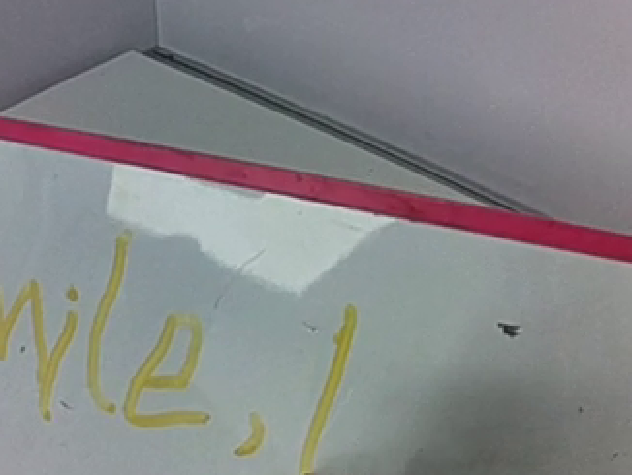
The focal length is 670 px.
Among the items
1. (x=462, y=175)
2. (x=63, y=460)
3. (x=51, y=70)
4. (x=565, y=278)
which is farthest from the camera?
(x=51, y=70)

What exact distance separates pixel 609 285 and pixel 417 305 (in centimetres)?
4.1

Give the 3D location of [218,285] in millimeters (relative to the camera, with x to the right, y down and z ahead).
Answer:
(-22, 11, 147)

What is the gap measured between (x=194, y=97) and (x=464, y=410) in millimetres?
602

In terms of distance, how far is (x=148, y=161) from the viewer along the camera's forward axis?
0.15 m

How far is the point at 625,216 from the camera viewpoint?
0.54 m

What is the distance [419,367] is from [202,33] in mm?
713

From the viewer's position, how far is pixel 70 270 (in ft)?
0.51

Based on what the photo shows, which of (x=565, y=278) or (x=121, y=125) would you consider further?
(x=121, y=125)

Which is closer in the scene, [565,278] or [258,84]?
[565,278]

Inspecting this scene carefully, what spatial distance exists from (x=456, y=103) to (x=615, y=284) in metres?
0.49

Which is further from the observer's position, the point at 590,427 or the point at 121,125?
the point at 121,125

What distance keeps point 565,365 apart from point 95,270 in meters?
0.11

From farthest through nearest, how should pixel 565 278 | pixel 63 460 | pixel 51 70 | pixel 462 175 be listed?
1. pixel 51 70
2. pixel 462 175
3. pixel 63 460
4. pixel 565 278

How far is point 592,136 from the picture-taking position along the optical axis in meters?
0.52

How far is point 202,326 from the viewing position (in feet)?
0.49

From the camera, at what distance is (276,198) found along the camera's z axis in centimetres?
14.2

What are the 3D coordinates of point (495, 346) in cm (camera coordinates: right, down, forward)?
(3.8, 2.3, 13.6)

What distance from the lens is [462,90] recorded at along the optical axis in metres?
0.59

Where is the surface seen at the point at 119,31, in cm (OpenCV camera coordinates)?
(-24.8, -25.7, 79.1)

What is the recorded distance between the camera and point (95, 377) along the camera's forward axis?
0.512ft

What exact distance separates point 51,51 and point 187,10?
174 millimetres

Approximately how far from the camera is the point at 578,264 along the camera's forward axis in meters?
0.13
